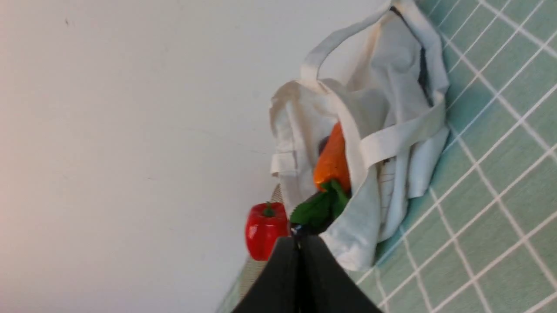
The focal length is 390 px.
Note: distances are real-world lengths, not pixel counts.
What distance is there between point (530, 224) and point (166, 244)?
20.15 inches

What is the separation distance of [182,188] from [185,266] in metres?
0.169

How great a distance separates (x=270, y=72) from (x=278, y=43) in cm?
3.7

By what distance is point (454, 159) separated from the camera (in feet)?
1.215

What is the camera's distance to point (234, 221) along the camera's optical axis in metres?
0.616

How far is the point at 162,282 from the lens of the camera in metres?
0.686

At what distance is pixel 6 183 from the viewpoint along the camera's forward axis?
1.788 ft

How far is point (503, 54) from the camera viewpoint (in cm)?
37.2

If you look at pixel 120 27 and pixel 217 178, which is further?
pixel 217 178

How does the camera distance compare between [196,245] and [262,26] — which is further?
[196,245]

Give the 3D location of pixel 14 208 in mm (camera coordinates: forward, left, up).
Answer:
(572, 381, -68)

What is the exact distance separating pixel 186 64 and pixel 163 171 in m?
0.165

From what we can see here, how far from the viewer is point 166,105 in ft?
1.623

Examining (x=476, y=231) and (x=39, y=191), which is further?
(x=39, y=191)

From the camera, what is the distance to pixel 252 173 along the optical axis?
1.865 ft

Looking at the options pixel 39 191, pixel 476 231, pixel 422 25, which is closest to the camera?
pixel 476 231

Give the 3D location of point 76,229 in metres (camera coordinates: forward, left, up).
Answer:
(0.605, 0.308, -0.105)

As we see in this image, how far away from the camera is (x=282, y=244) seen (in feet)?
0.363

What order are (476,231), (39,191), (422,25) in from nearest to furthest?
(476,231)
(422,25)
(39,191)

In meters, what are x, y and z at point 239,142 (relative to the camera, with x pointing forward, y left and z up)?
(0.534, 0.053, 0.025)

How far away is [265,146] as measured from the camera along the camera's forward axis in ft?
1.785

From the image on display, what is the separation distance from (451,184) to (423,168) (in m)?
0.028

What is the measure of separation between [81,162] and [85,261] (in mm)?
203
